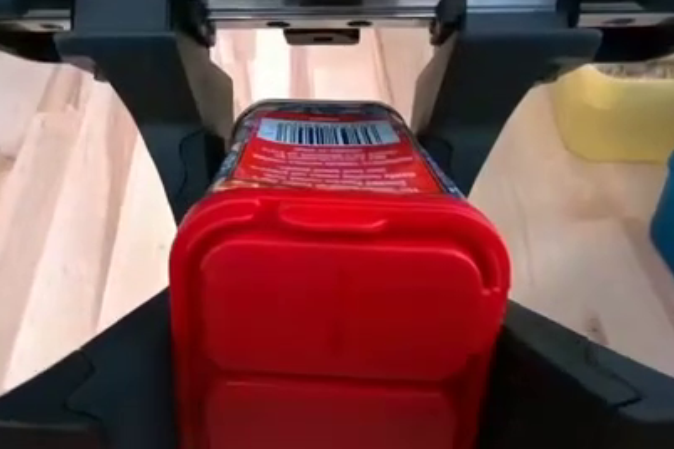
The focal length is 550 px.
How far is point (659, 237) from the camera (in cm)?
28.5
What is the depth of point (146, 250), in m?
0.334
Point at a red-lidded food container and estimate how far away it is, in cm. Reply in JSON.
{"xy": [339, 260], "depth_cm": 7.5}
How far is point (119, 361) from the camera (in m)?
0.071
